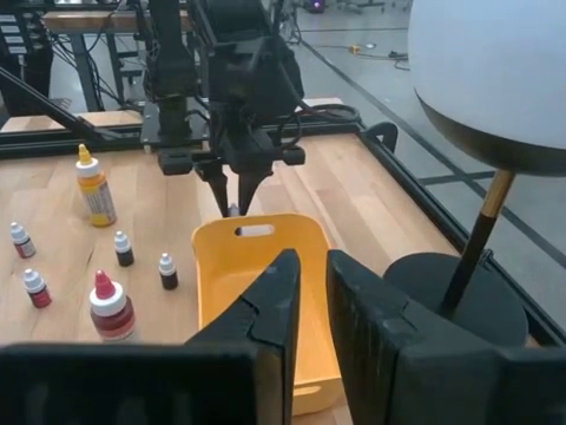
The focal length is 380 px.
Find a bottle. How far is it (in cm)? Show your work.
Location: (92, 181)
Edges: (80, 144), (107, 225)
Apparent size = √((107 - 80)² + (225 - 144)²) = 85 px
True size ≈ 11.7 cm
Distance from the camera = focal length · true size / apparent size = 380 · 11.7 / 85 = 52.3 cm
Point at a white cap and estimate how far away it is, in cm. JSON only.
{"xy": [34, 283], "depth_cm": 40.6}
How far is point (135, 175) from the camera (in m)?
0.649
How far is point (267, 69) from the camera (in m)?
0.362
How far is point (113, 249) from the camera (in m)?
0.501
